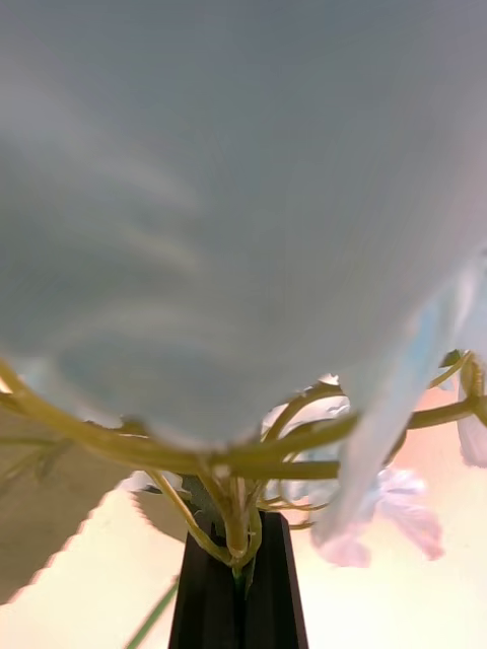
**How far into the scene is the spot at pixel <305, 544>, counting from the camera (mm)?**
Roughly 300 mm

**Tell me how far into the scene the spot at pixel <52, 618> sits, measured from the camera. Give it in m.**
Roughly 0.278 m

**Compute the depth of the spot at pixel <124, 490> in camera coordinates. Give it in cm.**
Roughly 27.3 cm

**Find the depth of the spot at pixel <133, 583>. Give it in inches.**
Roughly 11.3 in

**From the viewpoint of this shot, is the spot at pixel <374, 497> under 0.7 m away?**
Yep

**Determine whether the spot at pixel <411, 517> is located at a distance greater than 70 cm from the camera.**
Nope

